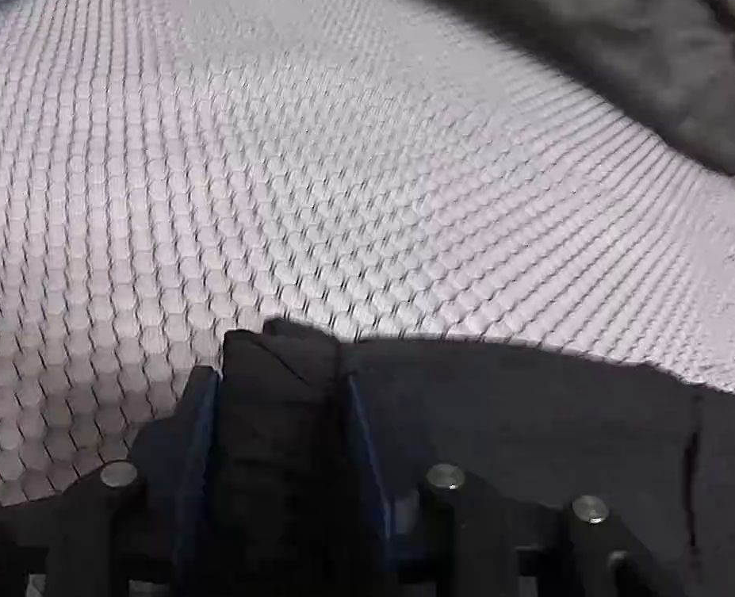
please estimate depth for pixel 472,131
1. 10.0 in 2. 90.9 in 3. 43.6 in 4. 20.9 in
1
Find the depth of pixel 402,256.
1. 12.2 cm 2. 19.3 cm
2
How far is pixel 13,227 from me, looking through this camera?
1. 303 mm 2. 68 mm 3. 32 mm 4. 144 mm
4
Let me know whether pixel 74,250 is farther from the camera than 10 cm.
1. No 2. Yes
2
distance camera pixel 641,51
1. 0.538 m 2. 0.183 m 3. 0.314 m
3
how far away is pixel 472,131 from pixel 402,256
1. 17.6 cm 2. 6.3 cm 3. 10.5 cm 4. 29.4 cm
3
